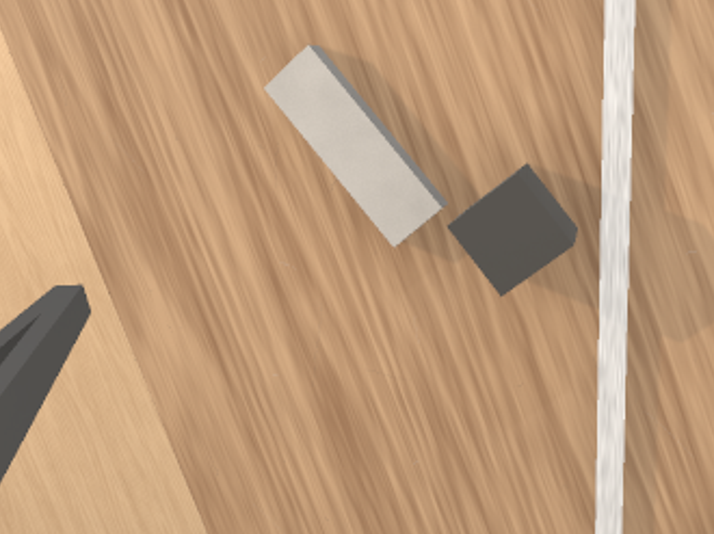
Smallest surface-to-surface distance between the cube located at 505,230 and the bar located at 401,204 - 7 millimeters
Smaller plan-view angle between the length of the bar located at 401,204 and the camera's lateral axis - 48°
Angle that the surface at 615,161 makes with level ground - 0°
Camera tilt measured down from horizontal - 67°
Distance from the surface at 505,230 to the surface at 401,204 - 46 millimeters
